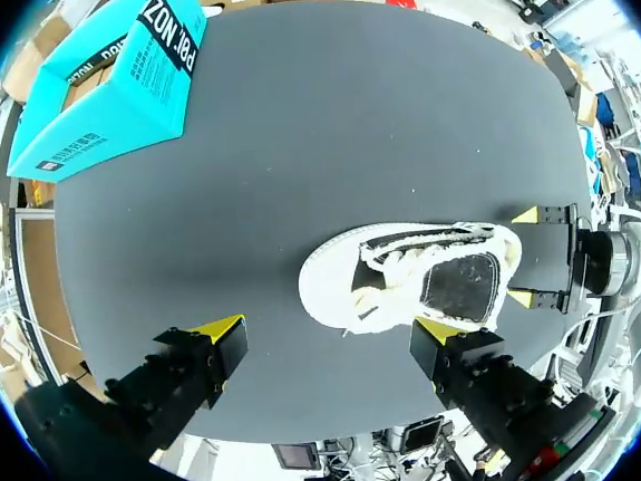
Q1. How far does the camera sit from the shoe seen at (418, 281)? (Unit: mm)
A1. 170 mm.

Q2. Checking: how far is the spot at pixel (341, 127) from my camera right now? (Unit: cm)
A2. 24.2 cm.

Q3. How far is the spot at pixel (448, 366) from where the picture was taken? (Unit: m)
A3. 0.064 m.

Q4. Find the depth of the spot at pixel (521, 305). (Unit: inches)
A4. 10.6 in.

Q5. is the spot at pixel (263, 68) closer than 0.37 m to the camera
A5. Yes.

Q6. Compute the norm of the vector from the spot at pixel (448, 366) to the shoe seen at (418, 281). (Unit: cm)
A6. 11.1 cm.

